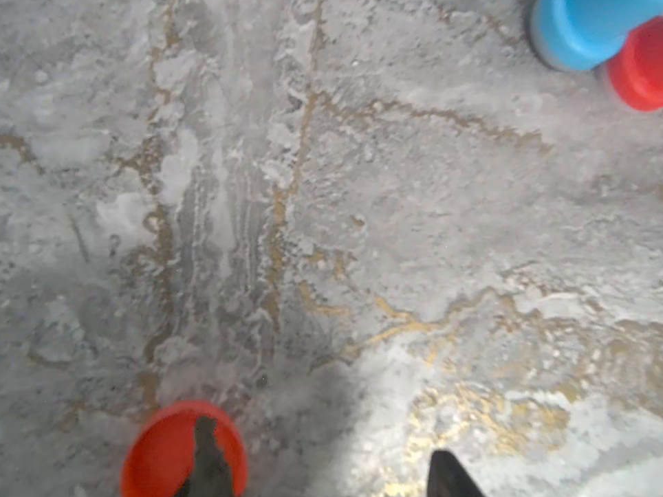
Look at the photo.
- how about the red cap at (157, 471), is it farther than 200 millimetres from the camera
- Nope.
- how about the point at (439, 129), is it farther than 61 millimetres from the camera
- Yep.
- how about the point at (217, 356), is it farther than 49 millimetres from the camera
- Yep.
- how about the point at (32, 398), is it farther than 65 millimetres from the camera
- Yep.
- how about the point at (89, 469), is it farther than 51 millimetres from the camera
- Yep.
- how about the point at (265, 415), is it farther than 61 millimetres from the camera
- Yep.
